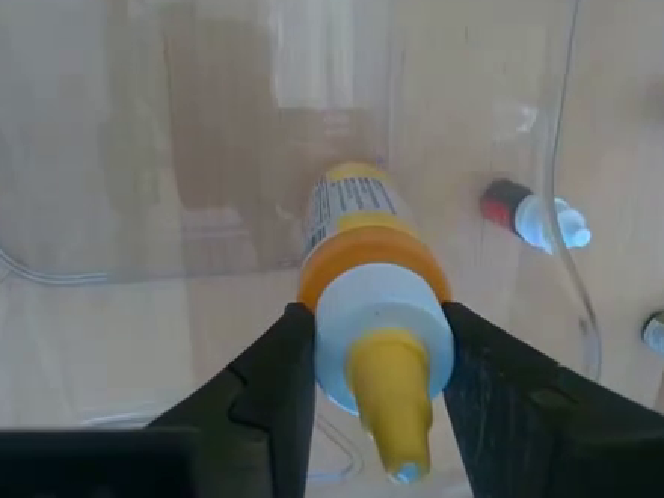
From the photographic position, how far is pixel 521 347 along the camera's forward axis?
82 millimetres

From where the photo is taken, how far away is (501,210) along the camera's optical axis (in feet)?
0.621

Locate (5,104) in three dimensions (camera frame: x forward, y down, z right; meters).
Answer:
(0.156, -0.047, -0.106)

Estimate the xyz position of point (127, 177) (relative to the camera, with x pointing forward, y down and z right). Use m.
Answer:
(0.171, -0.025, -0.072)

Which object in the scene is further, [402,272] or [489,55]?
[489,55]

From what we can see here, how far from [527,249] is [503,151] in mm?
46

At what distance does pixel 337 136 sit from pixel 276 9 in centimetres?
4.7

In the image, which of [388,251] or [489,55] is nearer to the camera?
[388,251]

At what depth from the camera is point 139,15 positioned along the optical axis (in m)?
0.155

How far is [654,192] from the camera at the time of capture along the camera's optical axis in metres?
0.217

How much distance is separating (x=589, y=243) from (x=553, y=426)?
7.20 inches

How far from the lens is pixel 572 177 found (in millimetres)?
207

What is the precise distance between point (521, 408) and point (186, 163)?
0.141 meters

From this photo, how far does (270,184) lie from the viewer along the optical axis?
182 millimetres

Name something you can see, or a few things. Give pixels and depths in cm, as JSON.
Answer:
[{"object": "white collar", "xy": [379, 328], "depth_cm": 8.9}, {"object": "yellow-orange food coloring bottle", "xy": [355, 218], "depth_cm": 12.0}]

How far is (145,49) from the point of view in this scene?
0.521 ft

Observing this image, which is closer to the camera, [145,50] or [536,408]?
[536,408]

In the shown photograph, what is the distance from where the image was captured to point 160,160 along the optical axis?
0.172 m
